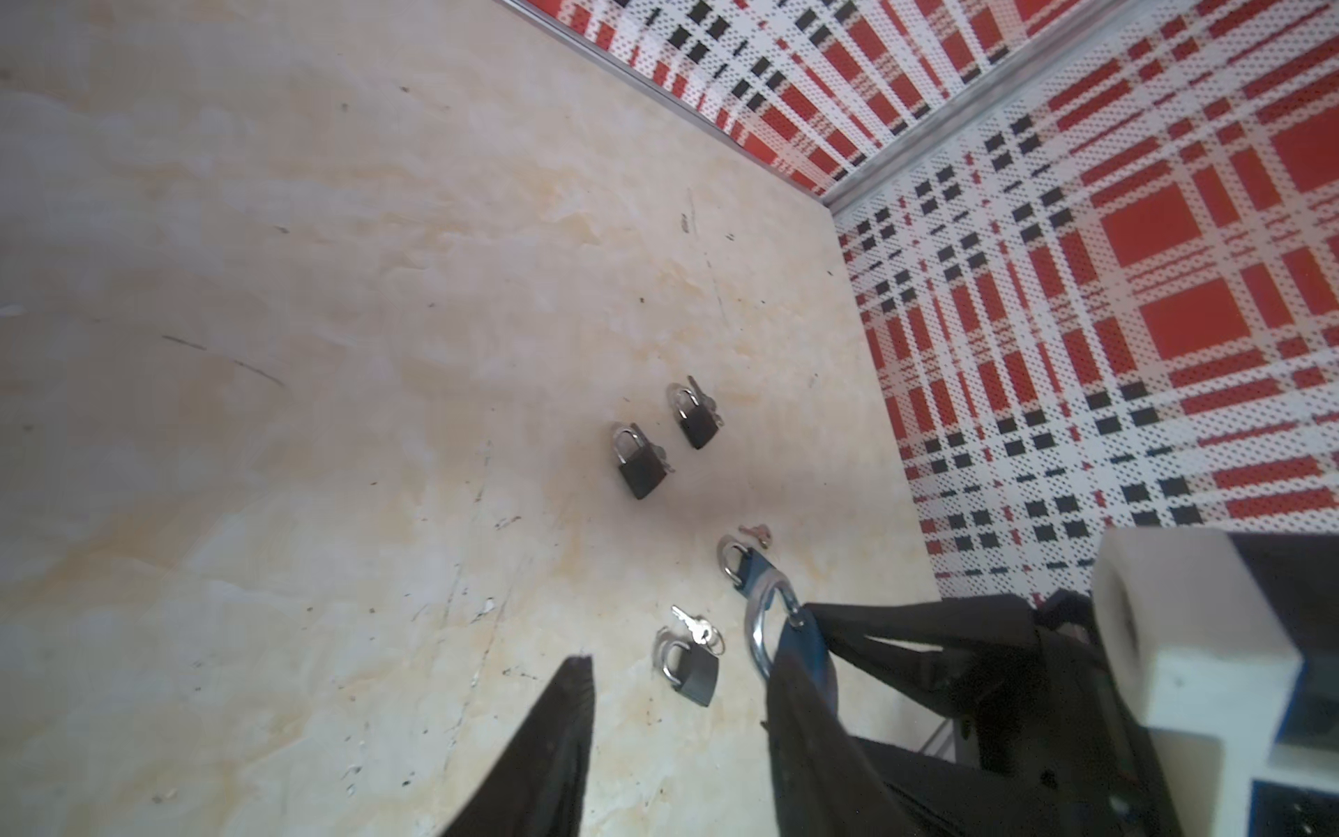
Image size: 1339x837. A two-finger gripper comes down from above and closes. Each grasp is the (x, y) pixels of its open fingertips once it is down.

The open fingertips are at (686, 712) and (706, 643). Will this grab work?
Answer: Yes

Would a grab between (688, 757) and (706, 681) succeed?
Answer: No

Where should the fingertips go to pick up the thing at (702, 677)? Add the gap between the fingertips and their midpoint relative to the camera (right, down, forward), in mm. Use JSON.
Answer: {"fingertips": [[674, 712], [696, 629]], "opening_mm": 54, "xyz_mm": [5, 171, 339]}

